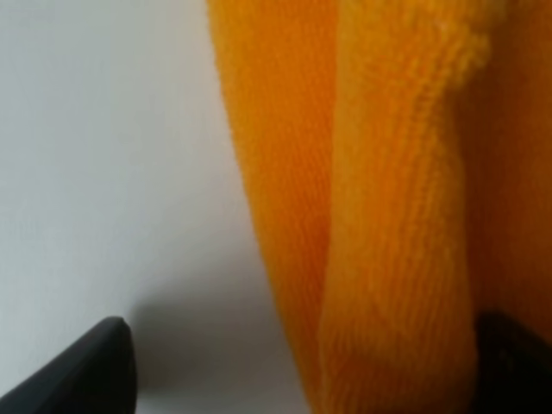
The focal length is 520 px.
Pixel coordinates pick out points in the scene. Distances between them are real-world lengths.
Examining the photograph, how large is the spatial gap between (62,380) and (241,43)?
0.229ft

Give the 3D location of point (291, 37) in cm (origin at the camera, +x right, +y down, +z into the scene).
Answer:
(0.3, -3.3, 10.4)

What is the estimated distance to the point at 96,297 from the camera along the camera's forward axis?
0.115m

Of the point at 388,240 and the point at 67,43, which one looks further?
the point at 67,43

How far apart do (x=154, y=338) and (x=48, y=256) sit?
29 millimetres

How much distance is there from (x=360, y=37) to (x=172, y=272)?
2.49 inches

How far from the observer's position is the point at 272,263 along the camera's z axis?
111 millimetres

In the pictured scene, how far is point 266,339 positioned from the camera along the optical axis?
118 mm

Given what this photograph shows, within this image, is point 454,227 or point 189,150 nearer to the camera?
point 454,227

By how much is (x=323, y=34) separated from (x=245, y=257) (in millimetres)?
50

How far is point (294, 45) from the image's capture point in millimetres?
104

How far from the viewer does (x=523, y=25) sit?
0.103 m

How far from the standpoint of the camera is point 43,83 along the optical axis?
11.4cm

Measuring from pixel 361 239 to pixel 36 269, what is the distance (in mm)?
71

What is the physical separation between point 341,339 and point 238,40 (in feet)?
0.203

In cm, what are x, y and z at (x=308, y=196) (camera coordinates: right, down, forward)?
(0.7, -0.2, 10.5)

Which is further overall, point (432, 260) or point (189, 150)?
point (189, 150)

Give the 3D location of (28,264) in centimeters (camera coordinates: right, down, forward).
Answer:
(-5.3, 1.3, 11.4)

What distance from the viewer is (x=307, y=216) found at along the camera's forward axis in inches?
4.15

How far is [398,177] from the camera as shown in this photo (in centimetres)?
8.8

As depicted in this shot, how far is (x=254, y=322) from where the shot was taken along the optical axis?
11.7 cm
